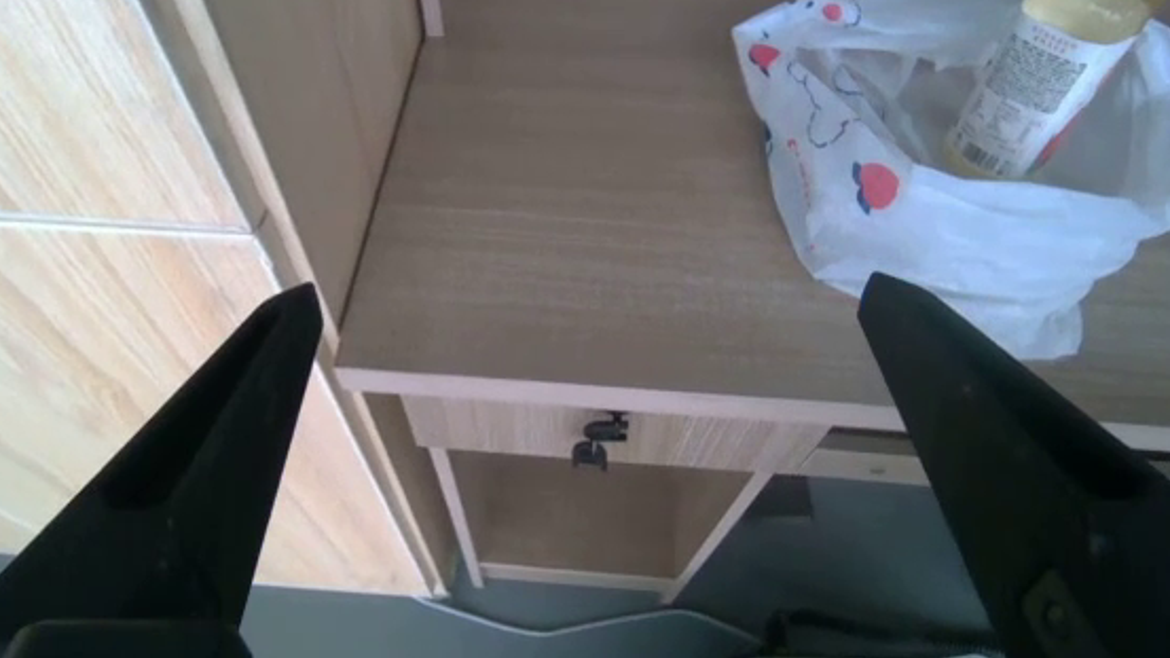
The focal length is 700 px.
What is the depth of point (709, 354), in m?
0.41
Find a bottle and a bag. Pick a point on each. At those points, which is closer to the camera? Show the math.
Bottle: at (1094, 1), depth ≈ 38.0 cm
Bag: at (864, 56), depth ≈ 51.9 cm
Comparison: 38.0 < 51.9
Closer: bottle
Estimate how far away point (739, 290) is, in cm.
43.4
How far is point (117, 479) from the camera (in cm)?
8.3
